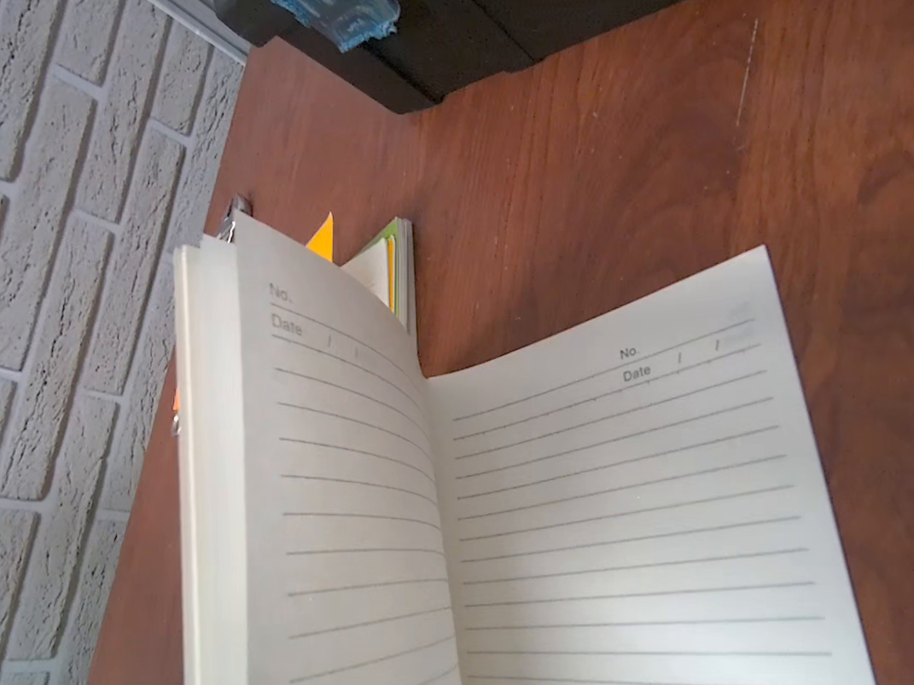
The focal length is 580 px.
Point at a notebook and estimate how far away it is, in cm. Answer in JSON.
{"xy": [503, 560], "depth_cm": 22.2}
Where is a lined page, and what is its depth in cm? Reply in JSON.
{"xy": [651, 588], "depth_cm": 17.9}
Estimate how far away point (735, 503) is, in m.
0.167
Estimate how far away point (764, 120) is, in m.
0.186
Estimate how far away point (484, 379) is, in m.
0.250
